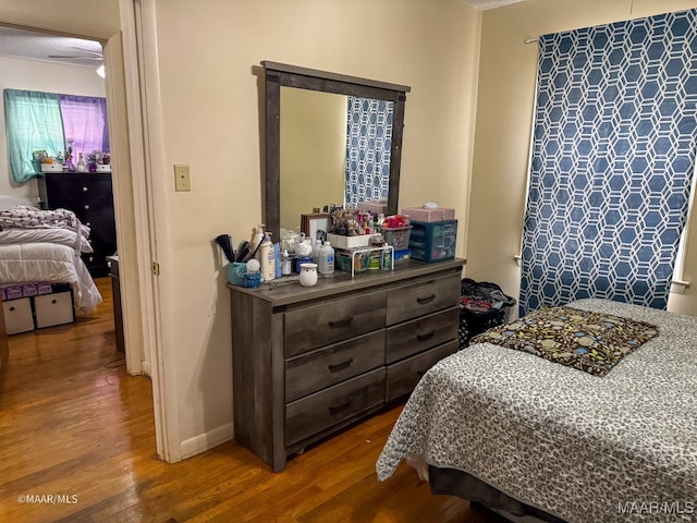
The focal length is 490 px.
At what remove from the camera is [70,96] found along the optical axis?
19.1 feet

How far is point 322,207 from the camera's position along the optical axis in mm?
2566

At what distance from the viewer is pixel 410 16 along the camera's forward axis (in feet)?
9.48

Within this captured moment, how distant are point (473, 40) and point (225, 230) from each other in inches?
88.9

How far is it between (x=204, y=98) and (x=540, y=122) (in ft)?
6.82

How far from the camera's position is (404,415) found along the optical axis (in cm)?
176

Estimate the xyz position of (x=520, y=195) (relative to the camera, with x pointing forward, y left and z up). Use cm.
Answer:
(327, -116, 44)

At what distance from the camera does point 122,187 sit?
115 inches

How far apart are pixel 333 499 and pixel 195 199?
1.39m

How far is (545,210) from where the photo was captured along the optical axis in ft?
10.1

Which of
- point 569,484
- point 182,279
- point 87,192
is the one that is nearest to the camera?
point 569,484

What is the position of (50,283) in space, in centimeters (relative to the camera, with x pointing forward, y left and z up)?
(394, 242, -18)

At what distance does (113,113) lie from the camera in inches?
110

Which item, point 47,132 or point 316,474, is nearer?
point 316,474

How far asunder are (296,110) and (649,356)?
182 centimetres

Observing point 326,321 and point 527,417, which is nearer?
point 527,417

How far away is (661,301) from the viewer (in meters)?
2.70

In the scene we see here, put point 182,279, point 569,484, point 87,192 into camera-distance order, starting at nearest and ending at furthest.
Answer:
point 569,484 < point 182,279 < point 87,192

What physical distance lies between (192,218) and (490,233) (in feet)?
7.13

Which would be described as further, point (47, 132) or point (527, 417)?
point (47, 132)

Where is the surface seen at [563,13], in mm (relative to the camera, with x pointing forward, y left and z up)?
(2938, -1303, 1500)

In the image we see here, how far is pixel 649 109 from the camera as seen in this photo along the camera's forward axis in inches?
103

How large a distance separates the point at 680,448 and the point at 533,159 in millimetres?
2224
